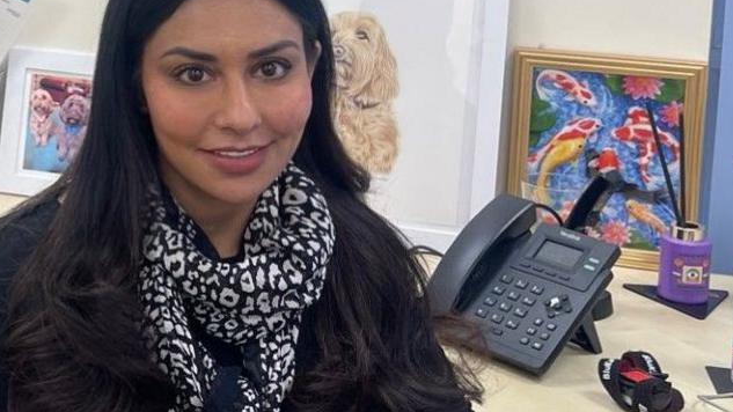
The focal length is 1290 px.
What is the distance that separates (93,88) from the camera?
4.05ft

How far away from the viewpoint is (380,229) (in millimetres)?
1415

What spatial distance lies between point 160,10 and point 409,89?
844mm

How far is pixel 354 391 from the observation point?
1.33 meters

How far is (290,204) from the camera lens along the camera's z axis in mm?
1329

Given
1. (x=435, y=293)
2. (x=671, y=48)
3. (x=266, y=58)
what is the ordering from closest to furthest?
(x=266, y=58) → (x=435, y=293) → (x=671, y=48)

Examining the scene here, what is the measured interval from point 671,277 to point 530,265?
0.84 ft

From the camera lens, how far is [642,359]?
1530 mm

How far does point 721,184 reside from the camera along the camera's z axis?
6.43ft

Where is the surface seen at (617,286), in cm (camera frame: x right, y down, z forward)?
(36, 12, 188)

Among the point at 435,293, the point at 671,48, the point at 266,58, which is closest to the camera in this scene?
the point at 266,58

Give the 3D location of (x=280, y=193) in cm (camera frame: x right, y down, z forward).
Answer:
(-9, -1, 134)

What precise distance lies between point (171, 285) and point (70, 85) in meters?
0.99

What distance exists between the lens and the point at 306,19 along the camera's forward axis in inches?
49.3

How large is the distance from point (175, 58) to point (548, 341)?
63 centimetres

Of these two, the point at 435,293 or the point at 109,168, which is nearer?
the point at 109,168

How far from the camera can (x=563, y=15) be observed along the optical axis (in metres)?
1.96

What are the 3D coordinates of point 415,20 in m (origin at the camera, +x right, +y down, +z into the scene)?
(0.07, -0.28, 1.97)

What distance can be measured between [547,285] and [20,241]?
0.68 meters

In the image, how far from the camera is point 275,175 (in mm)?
1269

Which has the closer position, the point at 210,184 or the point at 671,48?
the point at 210,184

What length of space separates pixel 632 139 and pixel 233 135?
90cm
